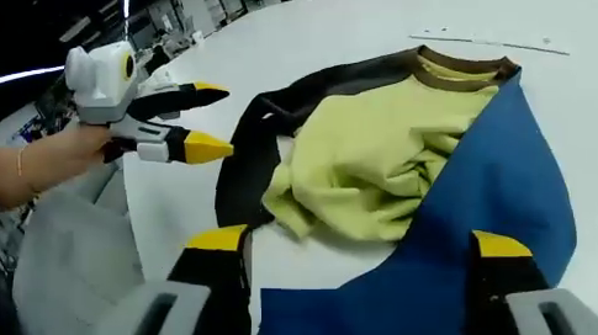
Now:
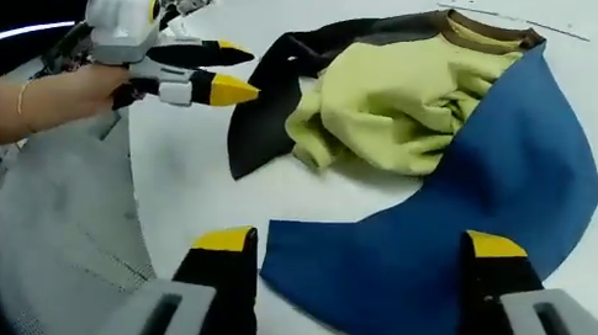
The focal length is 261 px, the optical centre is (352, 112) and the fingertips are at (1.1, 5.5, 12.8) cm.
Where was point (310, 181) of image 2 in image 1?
[292, 250]
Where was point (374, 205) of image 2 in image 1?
[351, 271]
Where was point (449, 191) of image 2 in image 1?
[420, 256]
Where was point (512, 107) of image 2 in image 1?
[484, 155]
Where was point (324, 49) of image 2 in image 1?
[298, 107]
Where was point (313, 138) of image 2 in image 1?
[290, 210]
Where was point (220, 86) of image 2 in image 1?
[193, 145]
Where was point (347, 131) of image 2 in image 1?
[317, 205]
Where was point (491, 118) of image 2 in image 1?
[461, 172]
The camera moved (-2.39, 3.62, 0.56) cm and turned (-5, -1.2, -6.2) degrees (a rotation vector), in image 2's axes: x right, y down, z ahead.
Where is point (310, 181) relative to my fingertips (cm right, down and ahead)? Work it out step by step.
In image 1: (292, 250)
Lens distortion: too large to triangulate
Depth by eye ≈ 19.4 cm
Right of the camera ≈ -3.3 cm
Down from the camera ≈ 5.3 cm
Offset = (right, down, depth) − fingertips = (-3.3, 5.3, 19.4) − (1.1, 5.5, 12.8) = (-4.4, -0.2, 6.6) cm
Would the fingertips close on that exact spot? no
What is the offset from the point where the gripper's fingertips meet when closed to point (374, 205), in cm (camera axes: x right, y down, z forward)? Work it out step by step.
In image 1: (351, 271)
Lens distortion: too large to triangulate
Depth by eye ≈ 16.8 cm
Right of the camera ≈ 1.4 cm
Down from the camera ≈ 6.3 cm
Offset = (right, down, depth) − fingertips = (1.4, 6.3, 16.8) − (1.1, 5.5, 12.8) = (0.3, 0.8, 4.0) cm
Would the fingertips close on that exact spot? no
